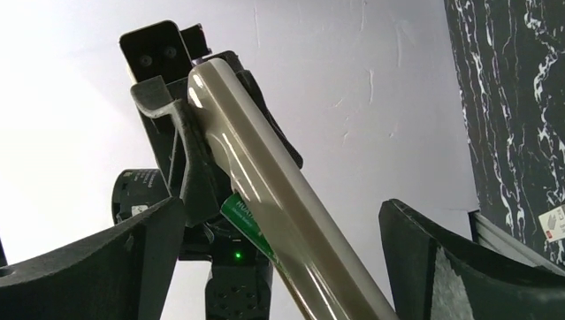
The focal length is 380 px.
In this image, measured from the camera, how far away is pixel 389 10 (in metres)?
0.661

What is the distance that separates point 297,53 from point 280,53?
0.031 meters

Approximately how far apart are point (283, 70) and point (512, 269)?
2.139 feet

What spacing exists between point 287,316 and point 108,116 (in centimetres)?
51.4

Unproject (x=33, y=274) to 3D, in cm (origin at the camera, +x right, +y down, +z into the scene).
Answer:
(-4.8, 2.2, 7.6)

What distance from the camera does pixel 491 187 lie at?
582 mm

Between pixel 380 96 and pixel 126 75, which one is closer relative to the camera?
pixel 380 96

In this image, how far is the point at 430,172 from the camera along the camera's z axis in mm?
682

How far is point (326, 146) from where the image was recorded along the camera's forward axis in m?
0.702

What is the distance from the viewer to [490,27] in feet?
1.577

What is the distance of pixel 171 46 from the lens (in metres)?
0.273

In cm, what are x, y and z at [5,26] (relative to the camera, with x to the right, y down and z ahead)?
(-53.3, -25.7, 75.9)

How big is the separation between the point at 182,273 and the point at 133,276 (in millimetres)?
719

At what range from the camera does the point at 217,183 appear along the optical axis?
18.7 cm

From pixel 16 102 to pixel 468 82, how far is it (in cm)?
84.0

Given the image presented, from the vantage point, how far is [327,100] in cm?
69.3

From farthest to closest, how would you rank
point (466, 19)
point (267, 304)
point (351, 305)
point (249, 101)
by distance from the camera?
point (466, 19)
point (267, 304)
point (249, 101)
point (351, 305)

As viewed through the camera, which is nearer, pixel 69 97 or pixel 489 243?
pixel 489 243

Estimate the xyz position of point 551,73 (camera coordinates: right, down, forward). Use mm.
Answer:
(271, -87, 370)

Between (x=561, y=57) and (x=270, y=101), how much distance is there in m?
0.460

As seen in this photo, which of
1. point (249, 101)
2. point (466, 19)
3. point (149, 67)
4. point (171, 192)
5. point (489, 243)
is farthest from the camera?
point (489, 243)

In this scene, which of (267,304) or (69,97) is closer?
(267,304)

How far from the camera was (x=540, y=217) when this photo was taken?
0.416 meters
